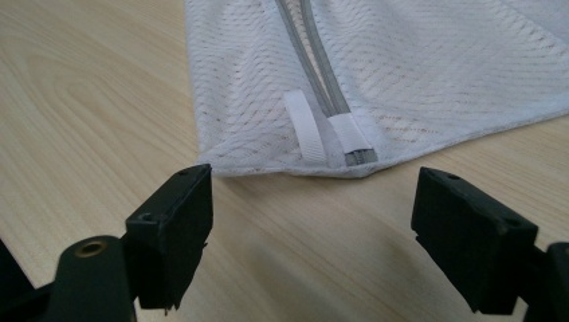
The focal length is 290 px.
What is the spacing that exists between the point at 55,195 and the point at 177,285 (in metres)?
0.111

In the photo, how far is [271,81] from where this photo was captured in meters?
0.155

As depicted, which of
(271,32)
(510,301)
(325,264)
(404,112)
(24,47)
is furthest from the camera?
(24,47)

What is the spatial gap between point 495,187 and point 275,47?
5.17 inches

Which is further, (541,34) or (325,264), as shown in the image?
(541,34)

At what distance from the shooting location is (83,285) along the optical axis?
0.165ft

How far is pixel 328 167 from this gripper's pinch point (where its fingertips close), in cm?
1.5

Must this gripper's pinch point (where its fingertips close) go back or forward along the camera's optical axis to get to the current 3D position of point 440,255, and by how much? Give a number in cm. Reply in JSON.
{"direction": "back", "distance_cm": 3.3}

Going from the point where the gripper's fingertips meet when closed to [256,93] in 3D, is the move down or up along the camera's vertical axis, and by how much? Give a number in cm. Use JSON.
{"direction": "up", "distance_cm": 4.2}

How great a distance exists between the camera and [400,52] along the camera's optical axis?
0.537 ft

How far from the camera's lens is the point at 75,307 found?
0.045 metres

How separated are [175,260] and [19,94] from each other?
0.191 meters

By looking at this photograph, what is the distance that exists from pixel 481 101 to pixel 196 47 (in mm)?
161

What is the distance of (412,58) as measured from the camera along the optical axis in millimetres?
161

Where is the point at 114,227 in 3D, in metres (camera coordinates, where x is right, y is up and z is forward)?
(-0.074, -0.029, 0.127)

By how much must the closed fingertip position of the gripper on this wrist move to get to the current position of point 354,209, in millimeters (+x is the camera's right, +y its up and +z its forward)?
(21, -14, 8)

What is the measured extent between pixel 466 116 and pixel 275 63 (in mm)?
100

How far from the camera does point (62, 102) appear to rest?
173 mm

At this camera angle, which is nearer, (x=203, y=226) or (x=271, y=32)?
(x=203, y=226)

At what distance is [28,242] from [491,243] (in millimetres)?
172

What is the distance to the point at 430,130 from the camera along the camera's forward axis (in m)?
0.134

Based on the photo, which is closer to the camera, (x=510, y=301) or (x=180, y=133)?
(x=510, y=301)

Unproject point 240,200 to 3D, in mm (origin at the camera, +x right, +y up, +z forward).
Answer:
(-19, -17, 128)

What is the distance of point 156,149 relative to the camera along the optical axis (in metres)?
0.147

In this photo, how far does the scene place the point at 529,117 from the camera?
134 millimetres

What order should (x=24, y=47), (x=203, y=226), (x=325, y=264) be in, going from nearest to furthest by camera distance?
1. (x=203, y=226)
2. (x=325, y=264)
3. (x=24, y=47)

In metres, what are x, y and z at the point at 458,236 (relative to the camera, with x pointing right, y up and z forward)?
(0.044, -0.019, 0.073)
